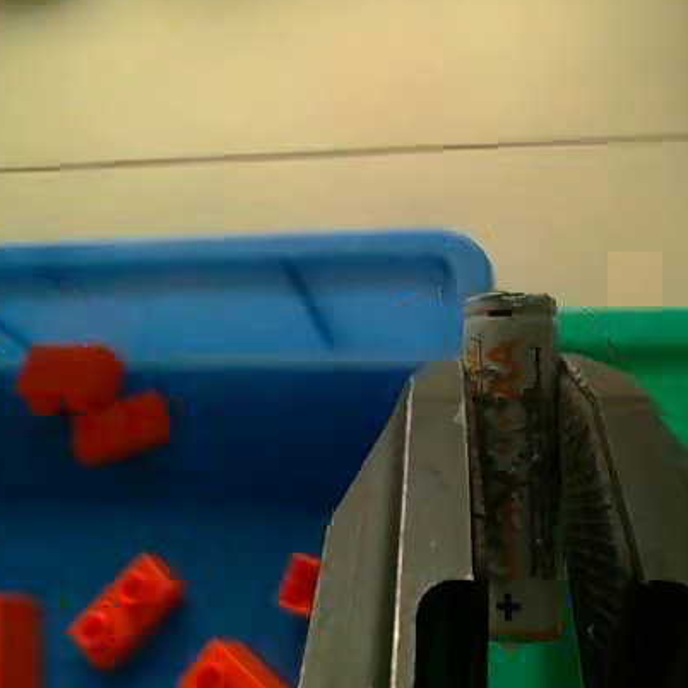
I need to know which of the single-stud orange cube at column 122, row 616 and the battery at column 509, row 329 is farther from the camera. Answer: the single-stud orange cube
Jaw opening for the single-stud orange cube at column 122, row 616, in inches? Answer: 0.7 inches
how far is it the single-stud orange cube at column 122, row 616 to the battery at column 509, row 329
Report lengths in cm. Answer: 17.6 centimeters
